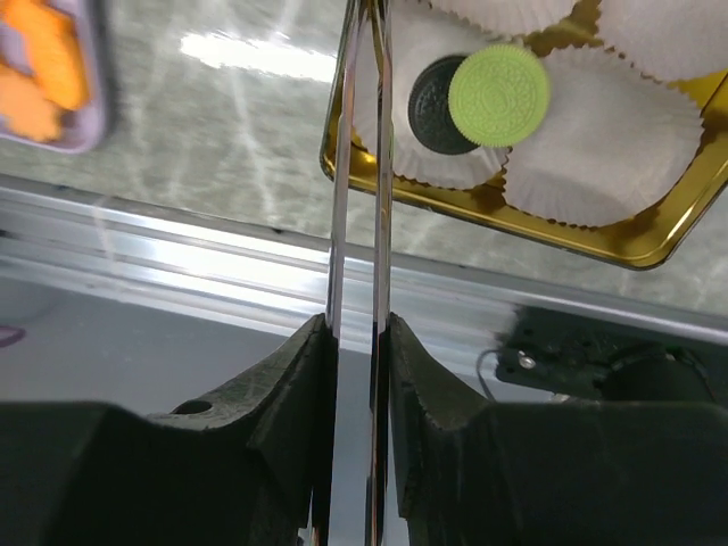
Give the depth of the surface at (105, 31) relative to the camera. Answer in cm.
24.2
Along the viewing direction, how far away is the surface at (214, 195)? Answer in cm.
29.3
Is the surface at (505, 319) more distant from the camera than 50 cm? Write 1 for yes and 0 for no.
0
How far away from the viewer does the surface at (267, 75) sit? Answer in cm.
24.2
